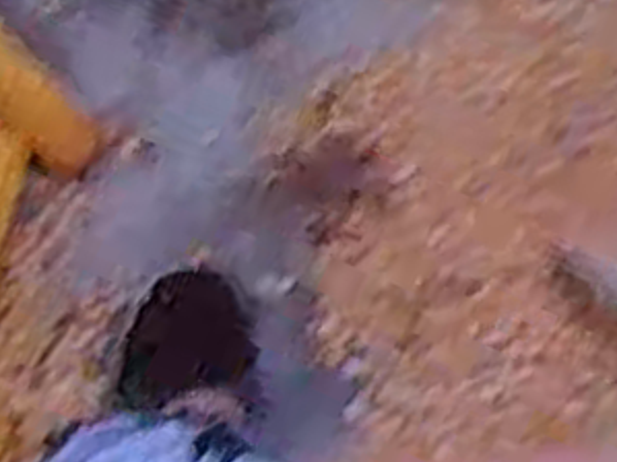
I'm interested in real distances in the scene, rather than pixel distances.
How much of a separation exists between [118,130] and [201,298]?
0.153 m

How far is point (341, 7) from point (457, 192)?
0.650 feet

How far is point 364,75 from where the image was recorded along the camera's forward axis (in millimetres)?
1036

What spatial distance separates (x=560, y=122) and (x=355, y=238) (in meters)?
0.167

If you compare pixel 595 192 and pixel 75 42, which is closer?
pixel 595 192

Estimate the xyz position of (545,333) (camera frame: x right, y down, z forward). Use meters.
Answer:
(0.149, 0.064, 0.906)

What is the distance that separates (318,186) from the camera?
0.984 metres

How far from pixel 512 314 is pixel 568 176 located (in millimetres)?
111

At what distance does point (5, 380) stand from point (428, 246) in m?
0.282

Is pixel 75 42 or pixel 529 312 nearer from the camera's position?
pixel 529 312

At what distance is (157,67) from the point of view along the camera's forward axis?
1059 millimetres

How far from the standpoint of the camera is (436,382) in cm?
90.4

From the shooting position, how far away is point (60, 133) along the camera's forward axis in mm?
1010

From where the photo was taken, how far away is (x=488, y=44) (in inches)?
40.82

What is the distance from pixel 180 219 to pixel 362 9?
0.725 ft

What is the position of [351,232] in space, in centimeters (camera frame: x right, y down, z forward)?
(2.9, 0.1, 95.4)

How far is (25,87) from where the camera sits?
1018mm

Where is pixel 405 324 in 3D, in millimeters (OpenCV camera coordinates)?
(61, 59, 918)

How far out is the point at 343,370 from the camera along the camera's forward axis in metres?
0.915

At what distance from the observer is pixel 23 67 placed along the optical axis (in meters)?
1.033
